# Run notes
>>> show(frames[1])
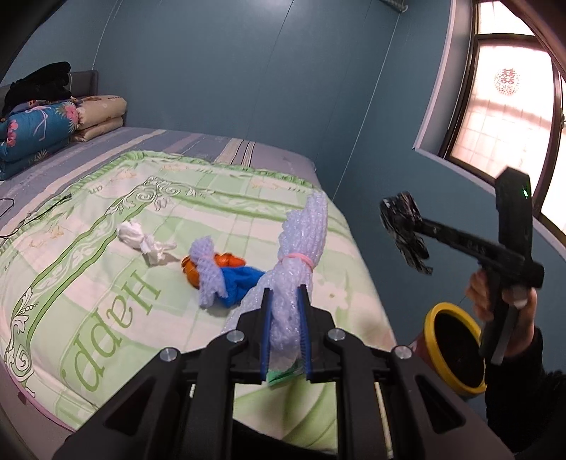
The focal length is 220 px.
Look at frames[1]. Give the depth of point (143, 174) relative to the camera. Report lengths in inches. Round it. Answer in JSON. {"value_in": 25}
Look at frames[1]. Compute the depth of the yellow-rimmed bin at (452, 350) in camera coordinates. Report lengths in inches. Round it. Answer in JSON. {"value_in": 17}
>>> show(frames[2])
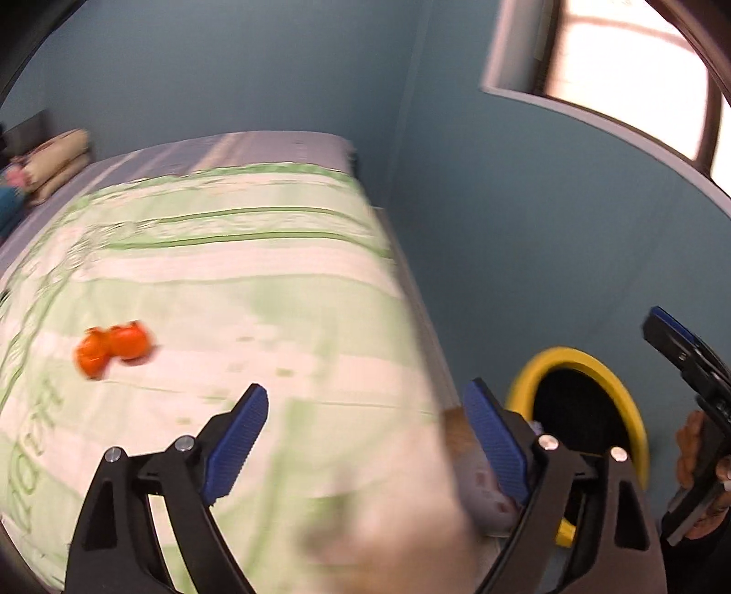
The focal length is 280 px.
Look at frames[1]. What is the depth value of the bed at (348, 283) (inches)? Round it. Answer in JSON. {"value_in": 17}
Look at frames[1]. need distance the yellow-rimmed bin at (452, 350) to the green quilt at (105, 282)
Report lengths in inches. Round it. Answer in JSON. {"value_in": 33}
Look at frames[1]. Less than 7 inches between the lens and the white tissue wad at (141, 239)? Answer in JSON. {"value": false}
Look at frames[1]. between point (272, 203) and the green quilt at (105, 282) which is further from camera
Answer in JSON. {"value": "point (272, 203)"}
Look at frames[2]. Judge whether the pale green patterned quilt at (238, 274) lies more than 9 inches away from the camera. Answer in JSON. {"value": true}
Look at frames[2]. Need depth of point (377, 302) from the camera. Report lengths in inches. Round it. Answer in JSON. {"value_in": 14}
